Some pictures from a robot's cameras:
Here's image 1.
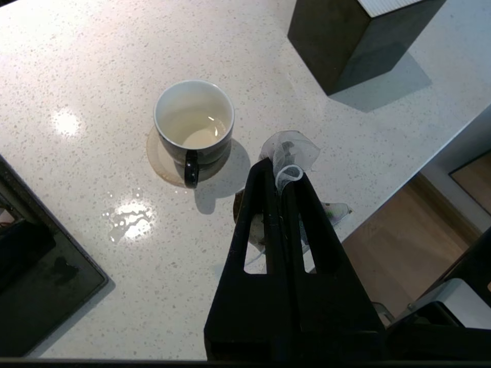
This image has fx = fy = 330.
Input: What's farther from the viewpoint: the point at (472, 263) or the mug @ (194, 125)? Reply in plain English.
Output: I think the point at (472, 263).
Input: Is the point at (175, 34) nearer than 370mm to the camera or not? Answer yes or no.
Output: no
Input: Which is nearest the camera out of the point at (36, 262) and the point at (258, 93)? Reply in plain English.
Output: The point at (36, 262) is closer.
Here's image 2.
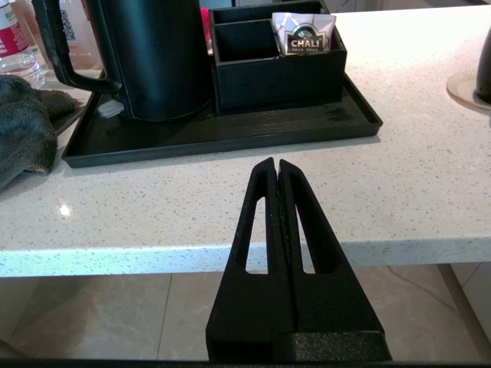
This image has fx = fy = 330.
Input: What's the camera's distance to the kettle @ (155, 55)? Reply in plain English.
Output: 368mm, roughly.
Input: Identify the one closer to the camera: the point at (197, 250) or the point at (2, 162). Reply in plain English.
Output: The closer one is the point at (197, 250).
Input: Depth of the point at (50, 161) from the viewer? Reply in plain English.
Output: It's 369mm away.
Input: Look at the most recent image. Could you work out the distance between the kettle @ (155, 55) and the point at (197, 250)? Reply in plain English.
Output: Approximately 223mm.
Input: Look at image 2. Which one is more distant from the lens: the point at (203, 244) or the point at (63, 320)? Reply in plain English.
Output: The point at (63, 320) is deeper.
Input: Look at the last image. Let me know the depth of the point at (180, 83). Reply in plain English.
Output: 398mm from the camera.
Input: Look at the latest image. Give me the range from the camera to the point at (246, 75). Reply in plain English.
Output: 411mm.
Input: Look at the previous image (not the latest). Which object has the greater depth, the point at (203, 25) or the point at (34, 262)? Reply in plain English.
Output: The point at (203, 25), I'd say.
